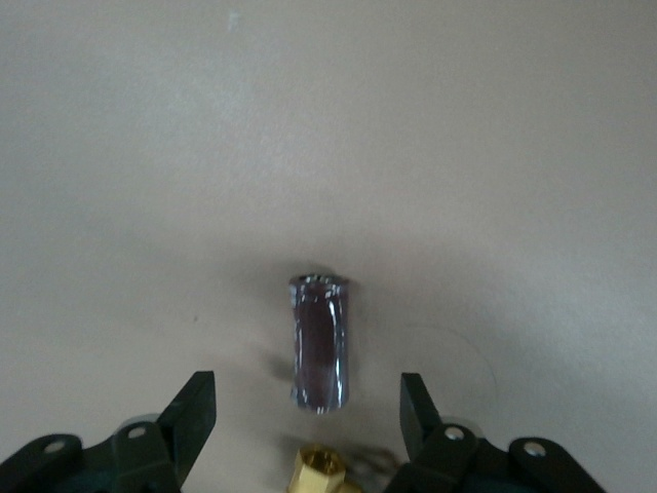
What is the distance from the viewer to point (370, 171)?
204 mm

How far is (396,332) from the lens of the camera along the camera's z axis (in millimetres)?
211

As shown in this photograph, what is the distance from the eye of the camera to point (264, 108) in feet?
0.663

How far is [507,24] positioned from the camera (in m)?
0.197

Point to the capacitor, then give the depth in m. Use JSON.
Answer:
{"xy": [319, 341], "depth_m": 0.188}

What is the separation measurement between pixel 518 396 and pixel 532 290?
58 mm

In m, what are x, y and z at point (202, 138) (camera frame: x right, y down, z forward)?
(-0.066, -0.058, 0.204)

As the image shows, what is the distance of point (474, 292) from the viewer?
0.684 feet

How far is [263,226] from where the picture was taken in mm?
207

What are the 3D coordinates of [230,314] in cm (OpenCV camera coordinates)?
(-5.4, 3.4, 21.1)

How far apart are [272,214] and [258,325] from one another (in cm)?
5.9

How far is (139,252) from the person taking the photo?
0.209m

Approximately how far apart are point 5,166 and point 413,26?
8.74 inches

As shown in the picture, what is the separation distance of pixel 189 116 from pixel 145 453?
0.526 feet

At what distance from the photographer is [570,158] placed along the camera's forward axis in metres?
0.202
